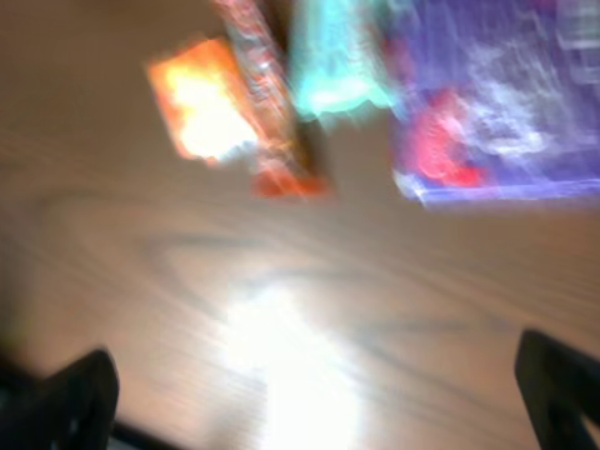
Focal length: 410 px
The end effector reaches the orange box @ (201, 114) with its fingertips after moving 72mm to the left, 24mm up and 212mm forward.
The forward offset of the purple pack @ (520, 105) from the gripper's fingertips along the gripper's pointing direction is 149mm.
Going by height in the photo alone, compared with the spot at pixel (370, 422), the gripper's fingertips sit higher.
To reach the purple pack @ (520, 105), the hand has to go right.
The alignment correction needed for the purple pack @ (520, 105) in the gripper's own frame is 114mm to the right and 39mm up.
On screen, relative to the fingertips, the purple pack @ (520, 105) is higher.
